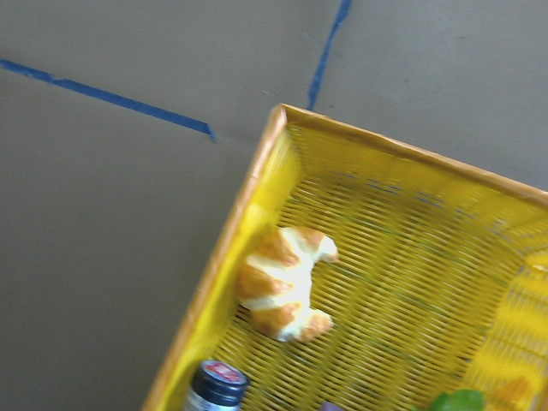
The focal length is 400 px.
* **camera-to-spot at (485, 238) distance:** 0.352 m
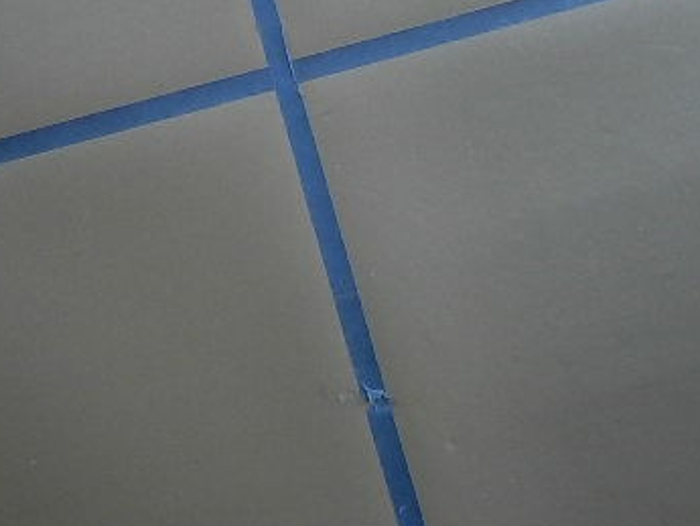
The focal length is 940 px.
* **camera-to-spot at (684, 57) distance:** 0.388 m
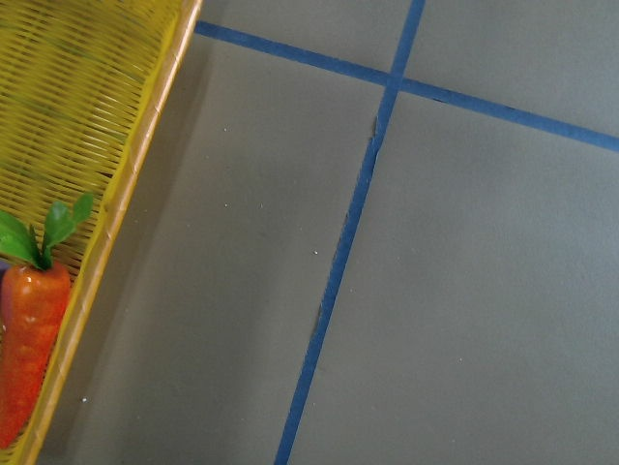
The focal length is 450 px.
* **camera-to-spot at (479, 213) distance:** 0.336 m
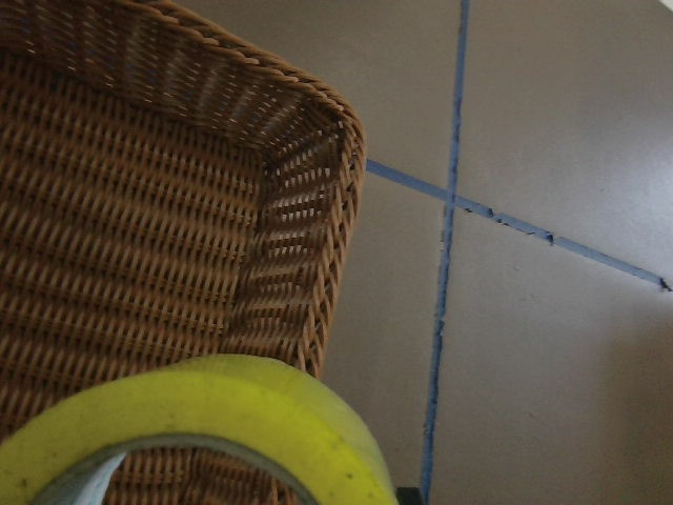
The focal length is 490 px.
* **camera-to-spot at (157, 405) distance:** 0.103 m
